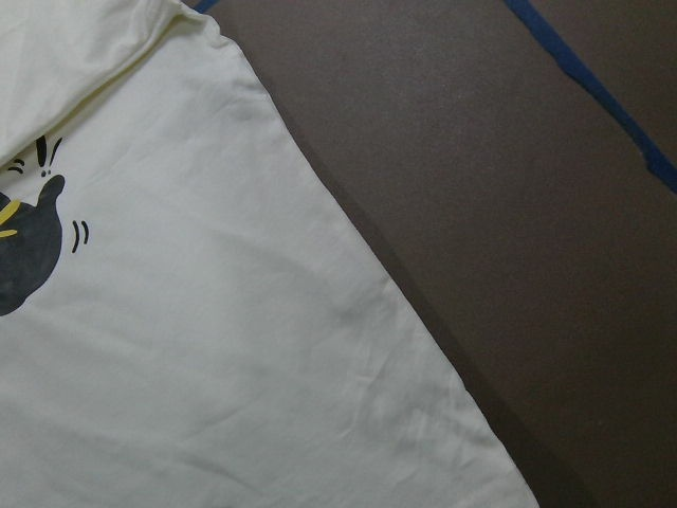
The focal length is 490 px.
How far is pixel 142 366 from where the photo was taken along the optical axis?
291 millimetres

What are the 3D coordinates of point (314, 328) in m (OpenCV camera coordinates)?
(-0.014, 0.041, 0.264)

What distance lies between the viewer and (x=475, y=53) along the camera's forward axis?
0.888 feet

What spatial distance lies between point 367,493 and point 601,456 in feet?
0.352

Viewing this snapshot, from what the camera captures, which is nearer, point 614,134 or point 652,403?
point 652,403

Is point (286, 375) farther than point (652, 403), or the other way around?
point (286, 375)

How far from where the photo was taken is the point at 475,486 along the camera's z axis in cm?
22.1

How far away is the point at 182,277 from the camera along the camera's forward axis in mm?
297

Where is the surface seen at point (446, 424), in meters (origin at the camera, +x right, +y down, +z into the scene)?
(0.051, 0.082, 0.231)

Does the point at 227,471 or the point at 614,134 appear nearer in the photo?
the point at 614,134

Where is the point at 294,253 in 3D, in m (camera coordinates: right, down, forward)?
(-0.026, 0.001, 0.277)

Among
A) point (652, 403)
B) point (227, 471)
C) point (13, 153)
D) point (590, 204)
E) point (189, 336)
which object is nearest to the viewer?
point (652, 403)

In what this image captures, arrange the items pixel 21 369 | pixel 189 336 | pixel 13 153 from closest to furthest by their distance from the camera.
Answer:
pixel 189 336
pixel 21 369
pixel 13 153

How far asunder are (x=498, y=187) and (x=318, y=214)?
0.319ft

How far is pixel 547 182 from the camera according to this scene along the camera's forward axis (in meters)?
0.244

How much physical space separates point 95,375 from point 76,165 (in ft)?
0.481

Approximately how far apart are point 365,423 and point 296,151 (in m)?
0.157

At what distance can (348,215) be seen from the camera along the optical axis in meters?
0.274

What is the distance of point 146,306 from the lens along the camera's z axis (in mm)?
299

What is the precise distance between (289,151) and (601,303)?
0.184m

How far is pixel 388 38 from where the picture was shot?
29.0 centimetres

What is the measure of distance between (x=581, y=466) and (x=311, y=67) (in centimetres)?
25.8

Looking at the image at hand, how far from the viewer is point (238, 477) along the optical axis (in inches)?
10.20
